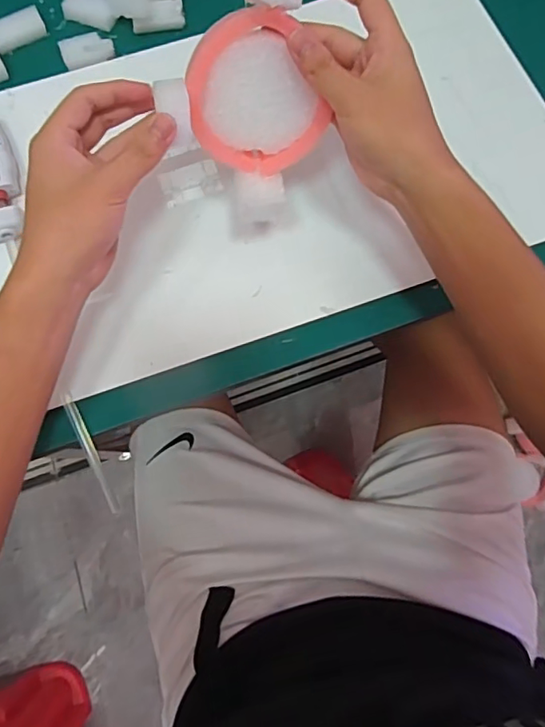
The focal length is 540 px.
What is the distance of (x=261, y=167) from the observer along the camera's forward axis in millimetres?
361

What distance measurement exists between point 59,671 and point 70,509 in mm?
292

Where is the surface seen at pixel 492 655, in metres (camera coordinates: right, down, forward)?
(0.192, 0.251, 0.536)

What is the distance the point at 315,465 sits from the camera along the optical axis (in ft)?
3.740

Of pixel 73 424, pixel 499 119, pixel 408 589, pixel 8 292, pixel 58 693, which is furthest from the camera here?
pixel 58 693

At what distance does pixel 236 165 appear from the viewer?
0.359 m

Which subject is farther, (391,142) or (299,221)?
(299,221)

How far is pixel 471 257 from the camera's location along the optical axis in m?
0.331

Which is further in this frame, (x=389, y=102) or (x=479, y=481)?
(x=479, y=481)

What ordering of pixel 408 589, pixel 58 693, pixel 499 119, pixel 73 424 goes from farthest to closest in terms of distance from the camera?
1. pixel 58 693
2. pixel 408 589
3. pixel 499 119
4. pixel 73 424

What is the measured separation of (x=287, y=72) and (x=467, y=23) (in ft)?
0.909

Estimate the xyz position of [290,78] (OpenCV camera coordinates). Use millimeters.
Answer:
(12, -185, 326)

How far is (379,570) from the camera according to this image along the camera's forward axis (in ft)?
1.770

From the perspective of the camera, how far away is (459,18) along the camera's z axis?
1.587 feet

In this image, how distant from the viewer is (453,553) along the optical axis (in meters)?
0.547

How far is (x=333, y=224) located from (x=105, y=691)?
107.3 cm

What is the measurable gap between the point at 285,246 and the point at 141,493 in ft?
1.090

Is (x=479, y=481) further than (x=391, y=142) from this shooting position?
Yes

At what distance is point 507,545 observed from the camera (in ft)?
1.898

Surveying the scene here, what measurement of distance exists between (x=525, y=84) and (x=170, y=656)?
62.5 centimetres

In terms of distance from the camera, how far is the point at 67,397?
0.401 metres

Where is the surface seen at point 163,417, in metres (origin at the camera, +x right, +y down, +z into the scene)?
(-0.124, 0.057, 0.612)

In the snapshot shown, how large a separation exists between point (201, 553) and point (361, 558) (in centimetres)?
15.3
